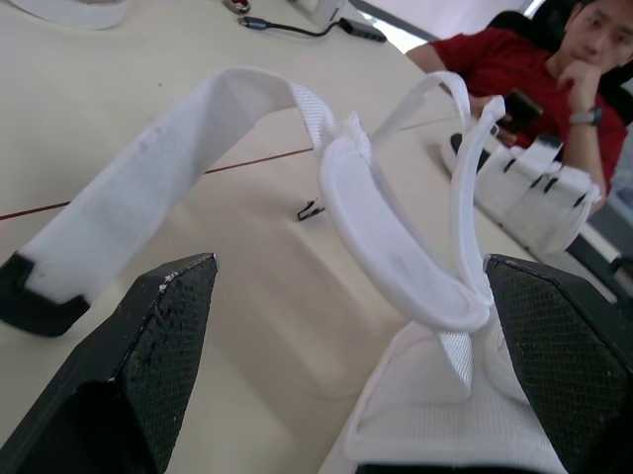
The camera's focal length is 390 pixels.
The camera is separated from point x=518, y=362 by 3in.
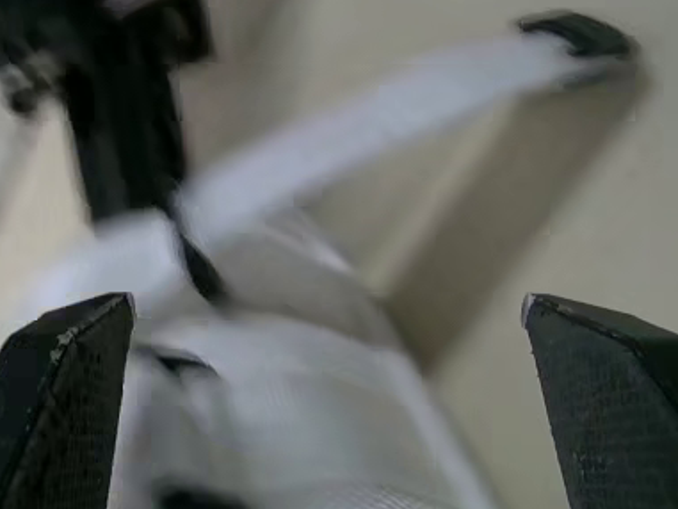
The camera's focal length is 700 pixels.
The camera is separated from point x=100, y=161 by 7in.
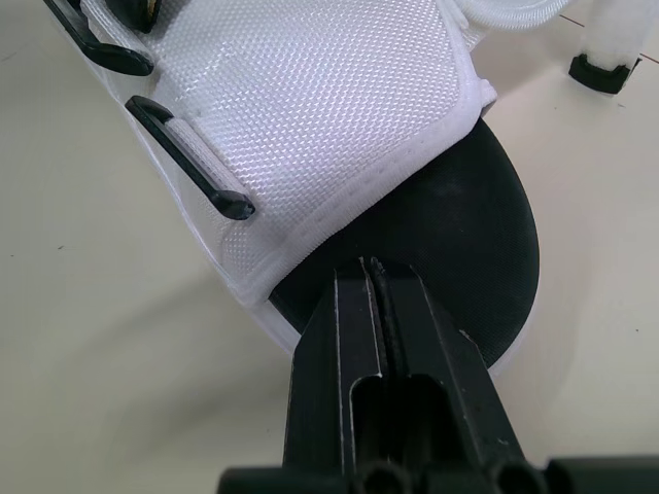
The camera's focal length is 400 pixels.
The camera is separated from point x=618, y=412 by 4in.
